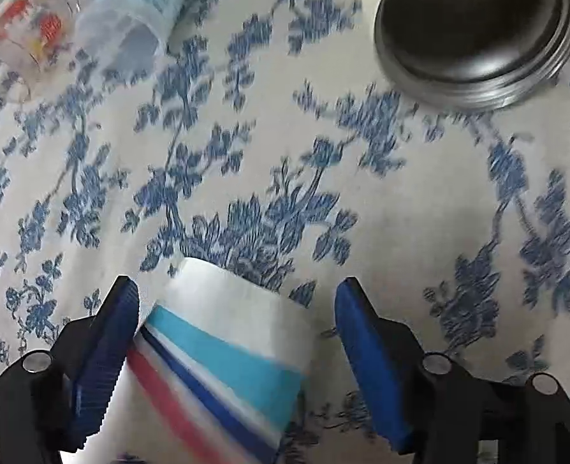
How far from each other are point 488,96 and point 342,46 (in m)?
0.080

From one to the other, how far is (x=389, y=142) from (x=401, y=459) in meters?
0.129

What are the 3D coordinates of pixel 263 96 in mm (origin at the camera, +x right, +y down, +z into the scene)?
(-10, -68, 189)

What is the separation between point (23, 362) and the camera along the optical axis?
69mm

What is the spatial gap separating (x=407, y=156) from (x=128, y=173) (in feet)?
0.461

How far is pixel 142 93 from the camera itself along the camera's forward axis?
213mm

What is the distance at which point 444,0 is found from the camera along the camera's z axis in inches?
5.62

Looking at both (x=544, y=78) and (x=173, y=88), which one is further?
(x=173, y=88)

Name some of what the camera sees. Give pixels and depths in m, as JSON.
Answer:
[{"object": "white paper cup", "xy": [213, 403], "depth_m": 0.099}, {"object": "blue-flowered tablecloth", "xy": [557, 243], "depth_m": 0.132}]

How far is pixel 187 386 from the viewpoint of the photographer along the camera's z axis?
0.101m

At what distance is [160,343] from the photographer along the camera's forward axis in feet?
0.354

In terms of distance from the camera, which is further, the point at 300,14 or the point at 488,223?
the point at 300,14

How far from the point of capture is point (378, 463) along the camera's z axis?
0.126 meters

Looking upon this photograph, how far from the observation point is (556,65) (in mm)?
128

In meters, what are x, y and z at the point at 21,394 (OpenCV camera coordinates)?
(-0.050, 0.034, 0.061)

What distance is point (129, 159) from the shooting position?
0.199 metres
